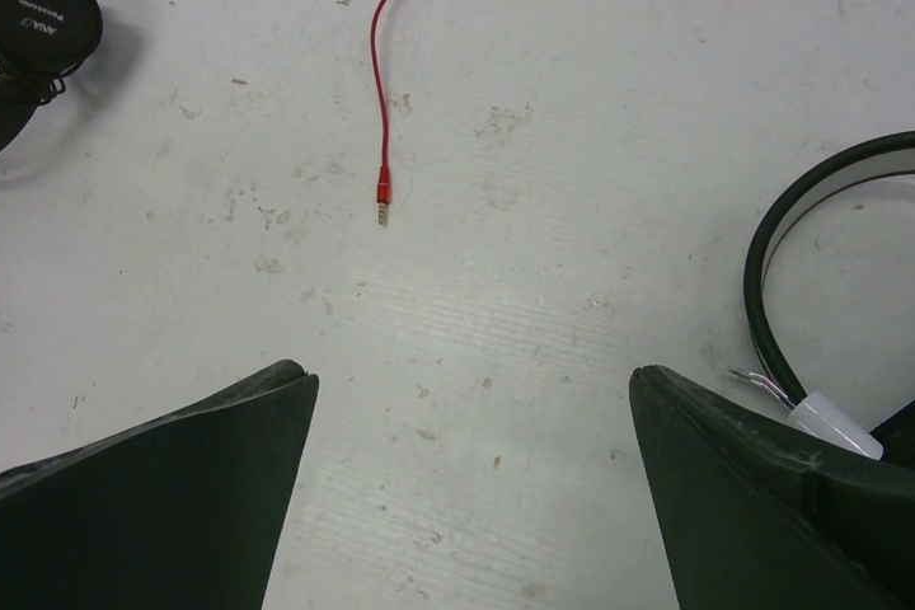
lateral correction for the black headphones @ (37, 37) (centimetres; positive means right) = -28.4
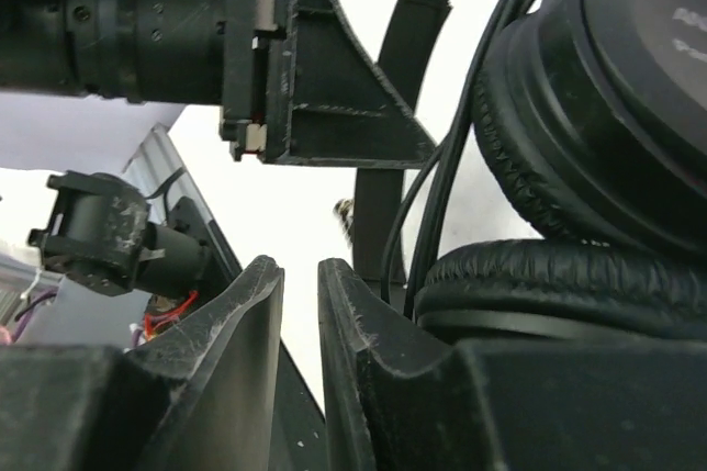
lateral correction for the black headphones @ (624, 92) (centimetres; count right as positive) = +6.0
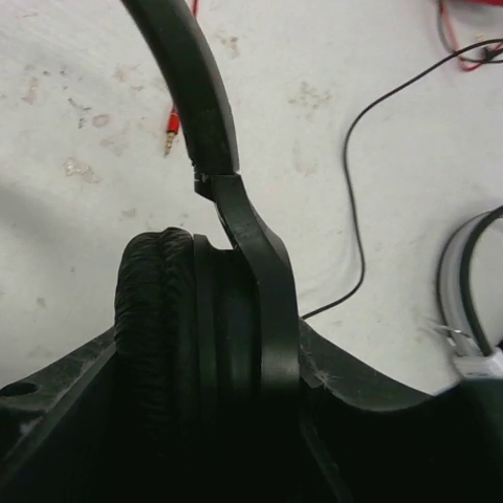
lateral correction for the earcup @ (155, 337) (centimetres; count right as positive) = -1.0
